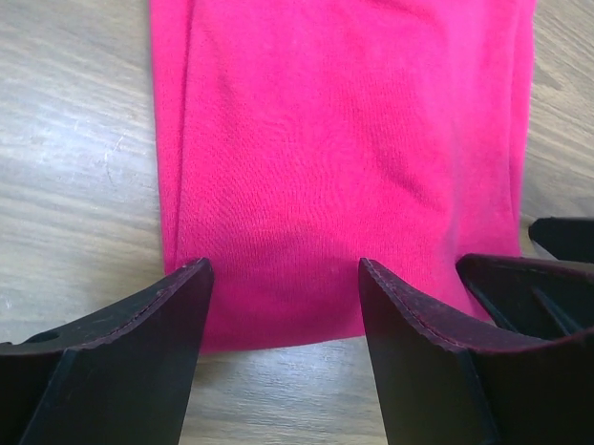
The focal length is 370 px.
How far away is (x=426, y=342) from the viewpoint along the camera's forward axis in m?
0.075

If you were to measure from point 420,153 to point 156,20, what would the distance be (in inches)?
4.87

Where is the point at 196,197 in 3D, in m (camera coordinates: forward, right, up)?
(0.145, -0.039, 0.010)

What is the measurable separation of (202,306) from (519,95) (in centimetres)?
20.1

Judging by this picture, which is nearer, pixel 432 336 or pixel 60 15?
pixel 432 336

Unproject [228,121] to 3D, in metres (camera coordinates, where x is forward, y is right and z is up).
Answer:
(0.149, -0.027, 0.040)

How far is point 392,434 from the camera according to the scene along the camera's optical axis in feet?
0.339

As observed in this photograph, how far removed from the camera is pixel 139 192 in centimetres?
14.4

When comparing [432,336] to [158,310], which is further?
[158,310]

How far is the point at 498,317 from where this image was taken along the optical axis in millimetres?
167

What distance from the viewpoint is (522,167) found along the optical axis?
0.210 m

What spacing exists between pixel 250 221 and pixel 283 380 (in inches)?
2.91

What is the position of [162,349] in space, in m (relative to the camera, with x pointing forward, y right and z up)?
(0.100, -0.036, -0.034)

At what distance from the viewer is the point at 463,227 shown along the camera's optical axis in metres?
0.187

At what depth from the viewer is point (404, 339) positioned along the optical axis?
91 millimetres

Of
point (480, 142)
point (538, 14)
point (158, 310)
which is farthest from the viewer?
point (538, 14)

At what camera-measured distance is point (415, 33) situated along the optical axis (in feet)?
0.576

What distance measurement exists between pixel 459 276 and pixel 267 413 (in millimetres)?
111

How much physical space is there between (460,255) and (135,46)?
17.2 cm

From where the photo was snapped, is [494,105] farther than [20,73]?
Yes

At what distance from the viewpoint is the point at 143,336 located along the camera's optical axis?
0.088 meters

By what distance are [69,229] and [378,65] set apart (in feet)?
0.473

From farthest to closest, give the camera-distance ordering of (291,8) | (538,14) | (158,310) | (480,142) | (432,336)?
(538,14)
(480,142)
(291,8)
(158,310)
(432,336)
